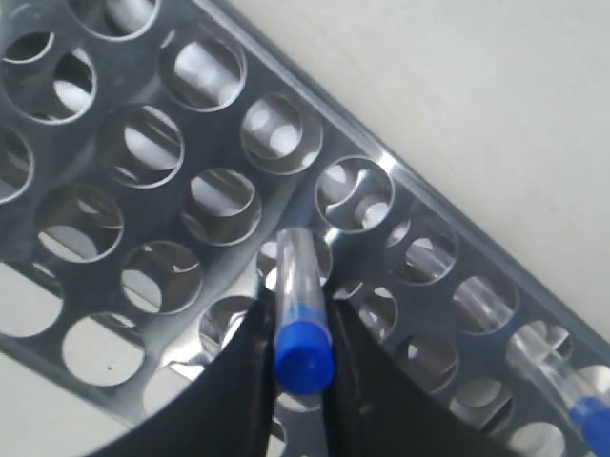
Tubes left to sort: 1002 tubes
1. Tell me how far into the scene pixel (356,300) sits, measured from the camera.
14.0 centimetres
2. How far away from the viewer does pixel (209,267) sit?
13.2 centimetres
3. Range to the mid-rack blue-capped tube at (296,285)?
11.5 centimetres
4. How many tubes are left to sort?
There are 1002 tubes left to sort.
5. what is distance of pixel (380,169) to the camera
13.1 centimetres
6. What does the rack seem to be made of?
The rack seems to be made of clear, see-through plastic.
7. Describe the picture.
A close view from above shows dark gripper fingers at a blue-capped tube over a clear rack full of round holes, with another blue-capped tube at the right and a pale surface around.
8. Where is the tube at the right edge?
In the rack
